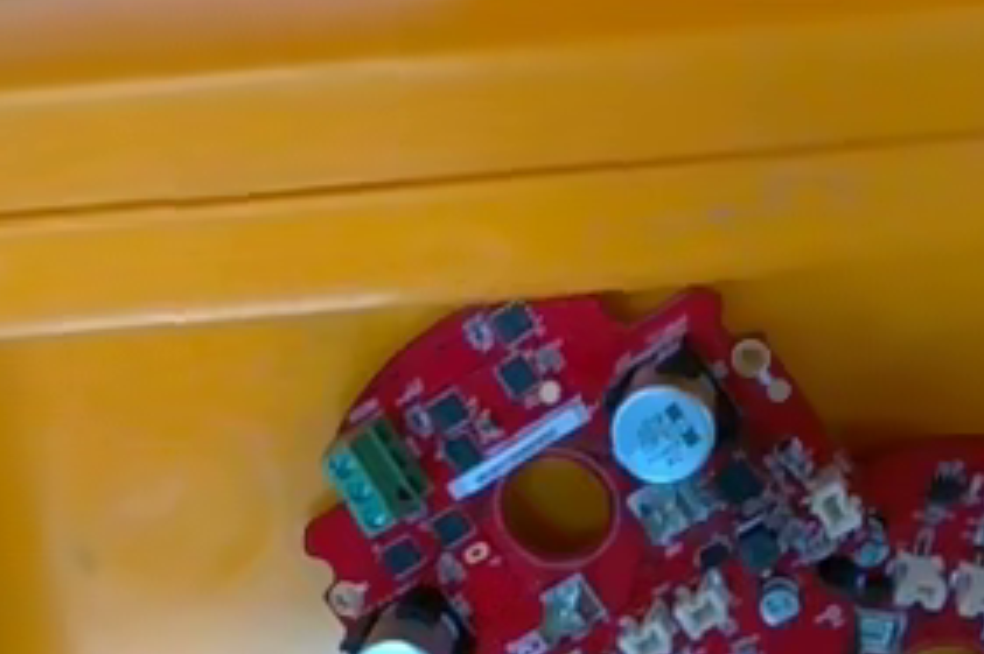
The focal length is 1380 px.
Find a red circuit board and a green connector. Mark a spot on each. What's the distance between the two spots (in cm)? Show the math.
Red circuit board: pixel (681, 631), depth: about 23.1 cm
Green connector: pixel (376, 477), depth: about 22.3 cm
Gap across the image: about 5.7 cm
Depth gap = 23.1 - 22.3 = 0.8 cm
Straight-line distance = sqrt(gap across the image^2 + depth gap^2) = sqrt(5.7^2 + 0.8^2) = 5.8 cm
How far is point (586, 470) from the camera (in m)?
0.237
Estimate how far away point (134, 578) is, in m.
0.247
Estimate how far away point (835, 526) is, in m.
0.218
